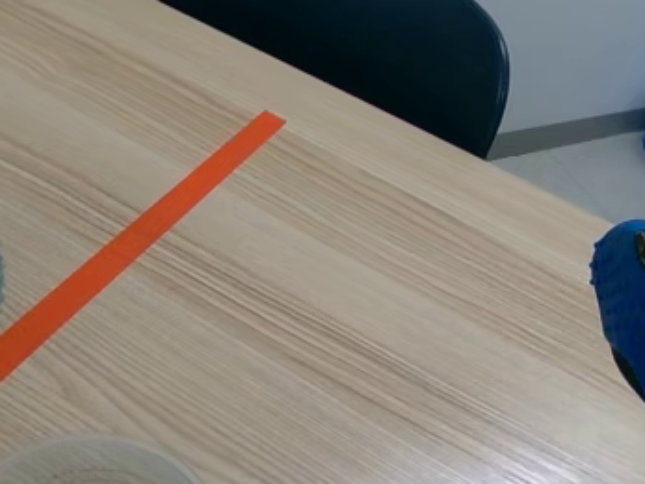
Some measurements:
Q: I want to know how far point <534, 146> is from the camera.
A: Point <534, 146> appears at a camera distance of 173.4 cm.
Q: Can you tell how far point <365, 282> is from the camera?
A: Point <365, 282> appears at a camera distance of 44.8 cm.
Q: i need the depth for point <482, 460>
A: The camera sees point <482, 460> at a depth of 38.1 cm.
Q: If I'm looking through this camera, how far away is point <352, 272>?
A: Point <352, 272> lies at roughly 45.1 cm from the camera.
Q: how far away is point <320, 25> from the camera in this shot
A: In camera coordinates, point <320, 25> has a depth of 60.2 cm.
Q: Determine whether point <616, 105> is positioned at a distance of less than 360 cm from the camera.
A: yes
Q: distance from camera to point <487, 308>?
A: The distance from the camera to point <487, 308> is 45.1 cm.
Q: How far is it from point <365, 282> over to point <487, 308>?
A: Straight-line distance, point <365, 282> to point <487, 308>: 7.9 cm.
